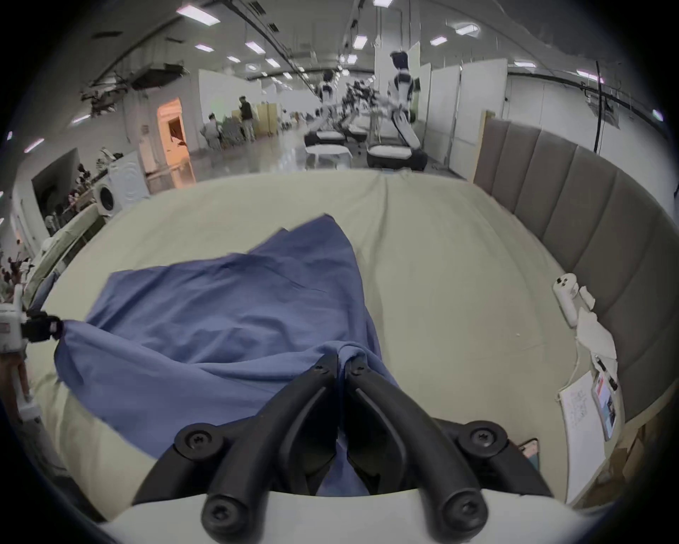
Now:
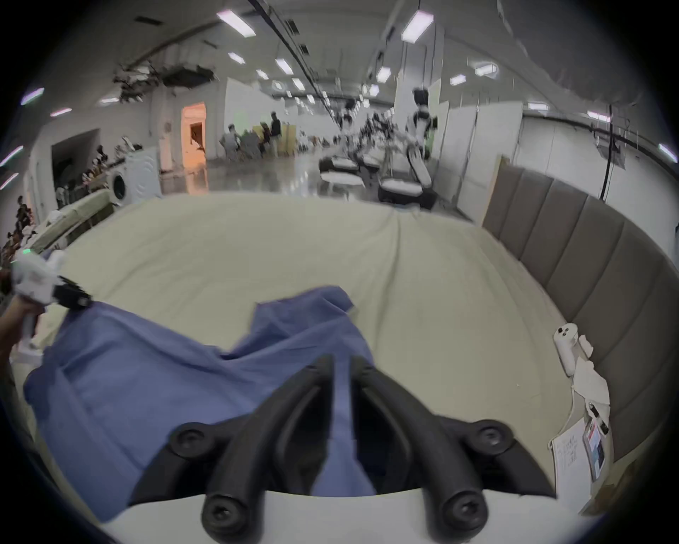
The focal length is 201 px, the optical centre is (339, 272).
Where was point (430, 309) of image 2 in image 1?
[420, 263]
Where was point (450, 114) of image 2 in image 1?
[432, 75]
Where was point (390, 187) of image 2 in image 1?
[378, 153]
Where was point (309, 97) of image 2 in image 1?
[285, 74]
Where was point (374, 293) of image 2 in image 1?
[363, 252]
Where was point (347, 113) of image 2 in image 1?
[326, 84]
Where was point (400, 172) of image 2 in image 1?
[388, 137]
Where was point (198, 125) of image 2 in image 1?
[176, 121]
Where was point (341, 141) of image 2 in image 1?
[324, 113]
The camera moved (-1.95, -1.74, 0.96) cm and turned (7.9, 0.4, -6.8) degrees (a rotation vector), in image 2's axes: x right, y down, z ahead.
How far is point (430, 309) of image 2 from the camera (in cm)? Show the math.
In image 1: (420, 263)
Lens distortion: too large to triangulate
Estimated depth ≈ 32.1 cm
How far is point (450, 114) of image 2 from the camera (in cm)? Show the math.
In image 1: (432, 75)
Lens distortion: too large to triangulate
Estimated depth ≈ 264.4 cm
